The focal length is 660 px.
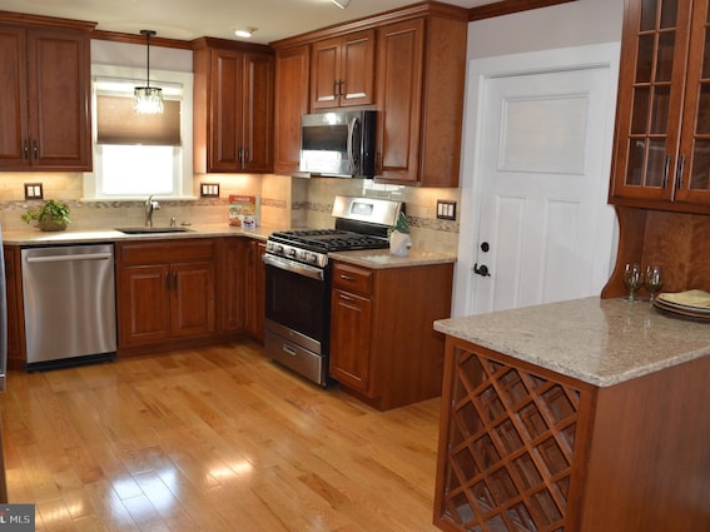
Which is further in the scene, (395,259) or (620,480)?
(395,259)

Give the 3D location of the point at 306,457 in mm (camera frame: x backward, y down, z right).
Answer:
(-3392, 983, -251)

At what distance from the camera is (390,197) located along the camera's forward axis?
15.4 feet

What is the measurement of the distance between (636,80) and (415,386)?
7.30 ft

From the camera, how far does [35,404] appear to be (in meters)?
3.94

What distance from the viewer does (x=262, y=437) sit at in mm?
3607

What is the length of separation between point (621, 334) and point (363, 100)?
2.48 meters

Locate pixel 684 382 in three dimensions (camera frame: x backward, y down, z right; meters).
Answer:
(-2.39, 0.42, 1.19)

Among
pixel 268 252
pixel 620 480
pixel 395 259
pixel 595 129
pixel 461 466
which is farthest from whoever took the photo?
pixel 268 252

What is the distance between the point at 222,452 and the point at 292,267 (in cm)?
147

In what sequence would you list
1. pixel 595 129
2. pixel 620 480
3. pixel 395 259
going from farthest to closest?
pixel 395 259 → pixel 595 129 → pixel 620 480

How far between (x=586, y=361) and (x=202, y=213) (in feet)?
13.7

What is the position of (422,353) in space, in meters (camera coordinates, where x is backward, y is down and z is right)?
(-4.18, 0.55, 0.43)

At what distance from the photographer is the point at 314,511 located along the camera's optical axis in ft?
9.46

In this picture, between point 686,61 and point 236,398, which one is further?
point 236,398

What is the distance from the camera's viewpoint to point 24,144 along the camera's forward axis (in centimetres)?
459

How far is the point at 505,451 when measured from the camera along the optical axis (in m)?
2.42

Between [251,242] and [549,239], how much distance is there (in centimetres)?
244

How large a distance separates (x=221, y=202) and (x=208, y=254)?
0.80 meters

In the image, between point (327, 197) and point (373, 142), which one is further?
point (327, 197)

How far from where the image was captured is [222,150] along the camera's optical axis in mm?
5276

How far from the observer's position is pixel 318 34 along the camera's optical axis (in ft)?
15.4

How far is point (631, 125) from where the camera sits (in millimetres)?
2791
